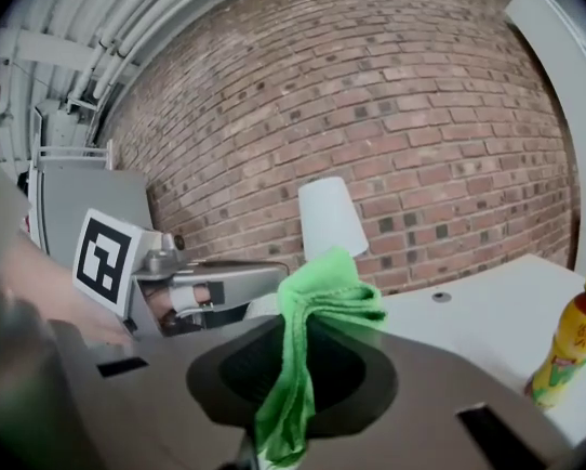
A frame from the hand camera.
Measured from the camera, point (199, 140) is 58.7 cm away.
Measured from the camera, the closer of the green cloth seen at (323, 286) and point (396, 261) is the green cloth seen at (323, 286).
The estimated depth of point (322, 146) from the camera is 46.1 cm.
Point (174, 231) has a depth from the camera of 72.2 cm.
The image puts point (313, 239) at a depth of 35.1 cm.
Comparing point (252, 252) and point (427, 167), the smaller distance from the camera belongs to point (427, 167).
